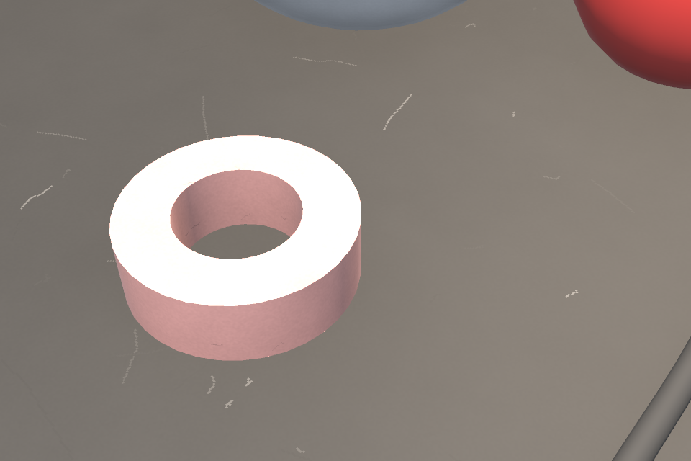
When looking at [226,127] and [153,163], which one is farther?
[226,127]

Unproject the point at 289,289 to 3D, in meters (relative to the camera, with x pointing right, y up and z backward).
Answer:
(-0.012, -0.013, -0.191)

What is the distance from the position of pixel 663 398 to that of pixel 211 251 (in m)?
0.115

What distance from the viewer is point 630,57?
260mm

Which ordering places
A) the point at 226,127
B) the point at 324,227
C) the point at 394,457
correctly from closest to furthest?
the point at 394,457
the point at 324,227
the point at 226,127

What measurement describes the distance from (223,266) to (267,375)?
27 millimetres

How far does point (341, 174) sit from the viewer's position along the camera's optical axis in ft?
0.720

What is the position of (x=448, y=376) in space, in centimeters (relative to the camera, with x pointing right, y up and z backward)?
(2.3, -3.3, -19.7)

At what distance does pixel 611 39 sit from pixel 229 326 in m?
0.148

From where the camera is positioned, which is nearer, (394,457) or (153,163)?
(394,457)

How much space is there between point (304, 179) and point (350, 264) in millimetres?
27

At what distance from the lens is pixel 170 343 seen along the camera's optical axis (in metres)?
0.202

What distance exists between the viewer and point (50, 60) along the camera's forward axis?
0.293 m

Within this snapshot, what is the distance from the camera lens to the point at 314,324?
0.202m

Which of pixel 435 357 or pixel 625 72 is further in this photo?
pixel 625 72

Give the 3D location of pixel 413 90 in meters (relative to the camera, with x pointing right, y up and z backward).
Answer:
(0.022, 0.045, -0.280)

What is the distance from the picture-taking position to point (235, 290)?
0.191 metres

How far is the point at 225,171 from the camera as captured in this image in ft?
0.724

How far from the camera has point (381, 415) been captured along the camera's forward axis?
0.622 ft

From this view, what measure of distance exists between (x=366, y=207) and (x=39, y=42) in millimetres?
141

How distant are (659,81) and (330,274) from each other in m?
0.135

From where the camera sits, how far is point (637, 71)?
267mm

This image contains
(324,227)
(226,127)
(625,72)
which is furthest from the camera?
(625,72)
